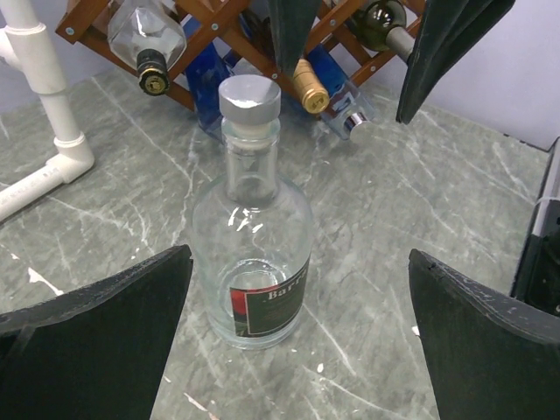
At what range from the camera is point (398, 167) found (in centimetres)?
54.0

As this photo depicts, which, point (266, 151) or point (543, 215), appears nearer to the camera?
point (266, 151)

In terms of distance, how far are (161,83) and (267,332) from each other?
25.9cm

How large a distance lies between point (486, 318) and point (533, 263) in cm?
43.3

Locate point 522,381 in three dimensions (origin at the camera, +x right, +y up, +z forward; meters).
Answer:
(0.044, -0.031, 0.064)

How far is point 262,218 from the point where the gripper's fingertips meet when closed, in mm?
106

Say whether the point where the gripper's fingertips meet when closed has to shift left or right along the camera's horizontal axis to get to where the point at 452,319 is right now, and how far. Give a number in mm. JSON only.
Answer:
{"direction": "right", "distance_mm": 39}

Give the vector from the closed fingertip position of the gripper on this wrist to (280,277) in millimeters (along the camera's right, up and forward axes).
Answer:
(-7, -30, 121)

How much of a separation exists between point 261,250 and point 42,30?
31.7cm

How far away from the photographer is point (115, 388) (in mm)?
98

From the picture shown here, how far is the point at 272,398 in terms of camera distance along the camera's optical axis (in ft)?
1.062

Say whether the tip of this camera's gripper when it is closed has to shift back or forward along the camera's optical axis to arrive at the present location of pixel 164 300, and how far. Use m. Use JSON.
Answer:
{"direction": "back", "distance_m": 0.021}

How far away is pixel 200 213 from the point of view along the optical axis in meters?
0.267

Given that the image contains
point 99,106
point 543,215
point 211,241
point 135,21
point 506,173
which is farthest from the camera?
point 99,106

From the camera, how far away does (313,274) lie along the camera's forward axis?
1.349 feet

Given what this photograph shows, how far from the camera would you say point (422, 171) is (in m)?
0.537

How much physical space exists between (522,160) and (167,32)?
1.785ft

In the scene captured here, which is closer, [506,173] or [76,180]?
[76,180]

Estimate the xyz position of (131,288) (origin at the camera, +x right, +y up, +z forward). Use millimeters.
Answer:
(-40, -21, 105)

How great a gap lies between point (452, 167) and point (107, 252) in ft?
1.556

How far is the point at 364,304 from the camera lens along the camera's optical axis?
1.270 feet

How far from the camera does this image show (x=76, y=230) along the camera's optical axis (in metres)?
0.440

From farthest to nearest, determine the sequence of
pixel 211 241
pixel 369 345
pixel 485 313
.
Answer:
pixel 369 345 → pixel 211 241 → pixel 485 313

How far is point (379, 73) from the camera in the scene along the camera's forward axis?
2.350 feet

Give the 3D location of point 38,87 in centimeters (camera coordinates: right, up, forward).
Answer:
(-24.6, 12.5, 40.9)

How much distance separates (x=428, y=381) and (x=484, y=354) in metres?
0.299

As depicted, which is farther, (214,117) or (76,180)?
(76,180)
